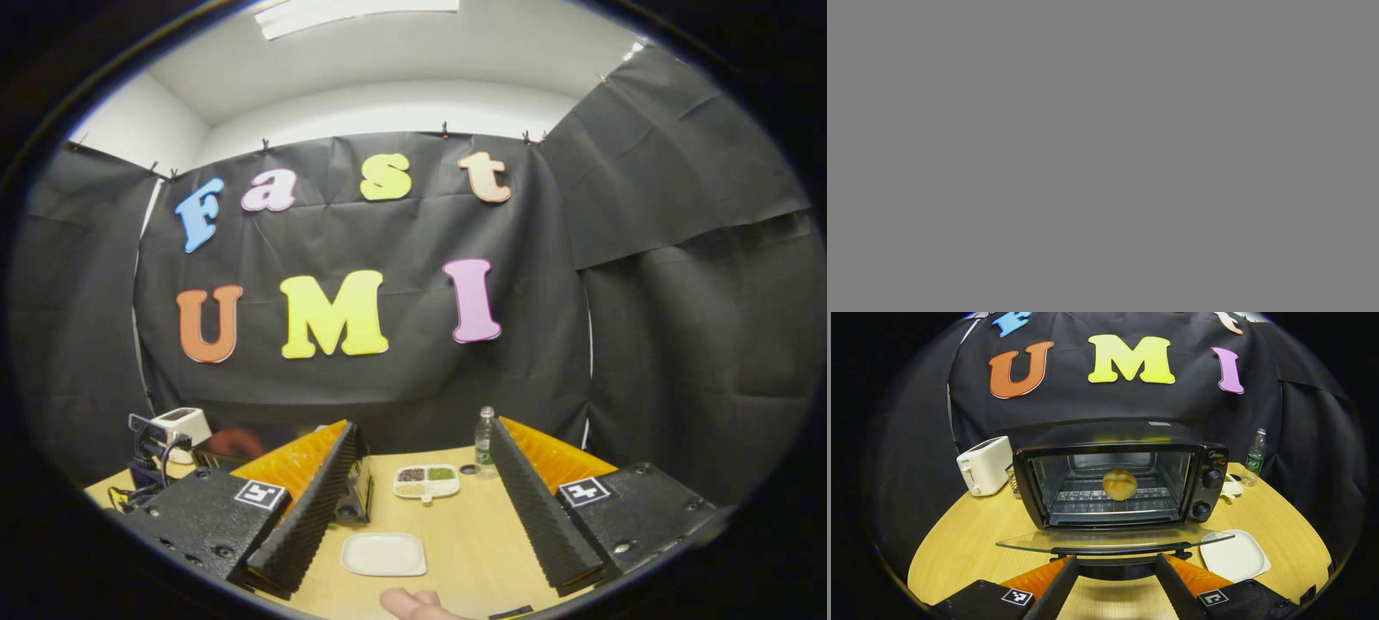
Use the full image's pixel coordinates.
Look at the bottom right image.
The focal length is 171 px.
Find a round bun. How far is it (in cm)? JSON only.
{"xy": [1120, 484], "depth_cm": 29.5}
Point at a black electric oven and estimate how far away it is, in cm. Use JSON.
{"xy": [1212, 473], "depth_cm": 22.5}
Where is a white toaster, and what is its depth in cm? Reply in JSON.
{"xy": [986, 465], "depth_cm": 37.0}
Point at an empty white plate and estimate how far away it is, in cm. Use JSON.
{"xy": [1234, 554], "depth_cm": 23.7}
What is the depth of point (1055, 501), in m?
0.32
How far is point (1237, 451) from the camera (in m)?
0.65
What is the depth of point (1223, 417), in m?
0.57
